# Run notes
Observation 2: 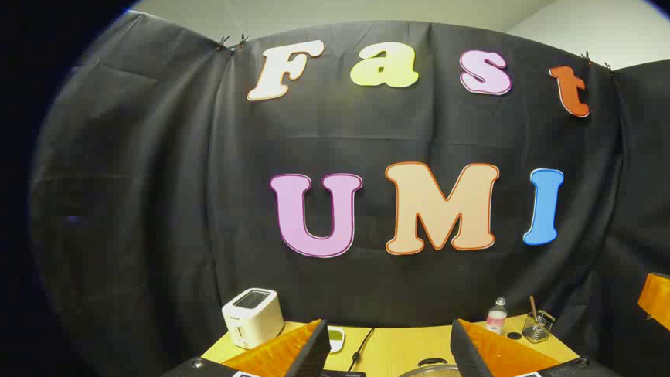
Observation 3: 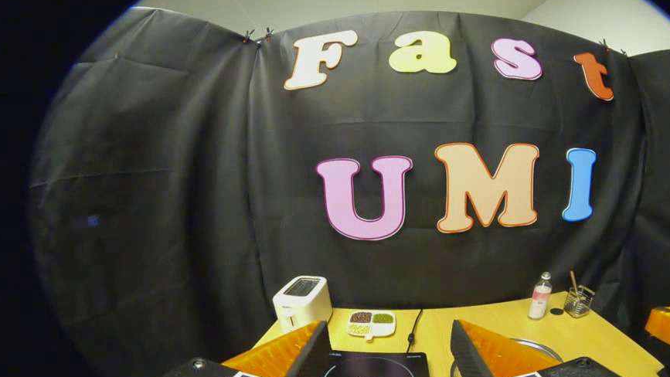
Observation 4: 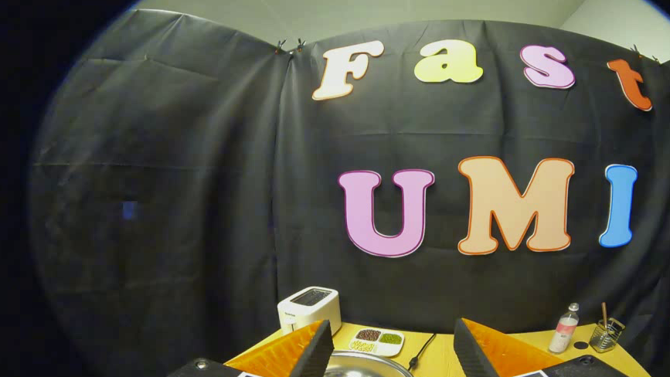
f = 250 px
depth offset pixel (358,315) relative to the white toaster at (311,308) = 14.0 cm
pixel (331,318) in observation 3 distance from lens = 71.6 cm
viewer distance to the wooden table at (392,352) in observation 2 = 56.0 cm
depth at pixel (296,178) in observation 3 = 83.0 cm
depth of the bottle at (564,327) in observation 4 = 31.5 cm
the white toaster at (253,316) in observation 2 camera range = 57.2 cm
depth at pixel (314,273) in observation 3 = 81.1 cm
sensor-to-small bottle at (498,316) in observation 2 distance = 48.6 cm
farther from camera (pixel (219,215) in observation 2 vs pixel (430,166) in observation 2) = pixel (219,215) in observation 2
